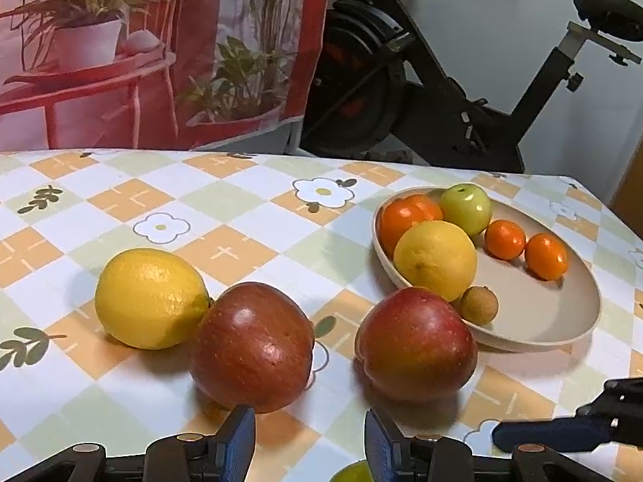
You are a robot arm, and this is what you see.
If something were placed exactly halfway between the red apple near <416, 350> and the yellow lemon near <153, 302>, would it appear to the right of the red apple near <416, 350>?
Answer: no
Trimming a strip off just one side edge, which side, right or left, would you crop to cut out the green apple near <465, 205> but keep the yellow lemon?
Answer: right
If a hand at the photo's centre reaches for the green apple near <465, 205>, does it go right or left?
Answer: right
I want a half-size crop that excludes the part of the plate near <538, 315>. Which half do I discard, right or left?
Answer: right
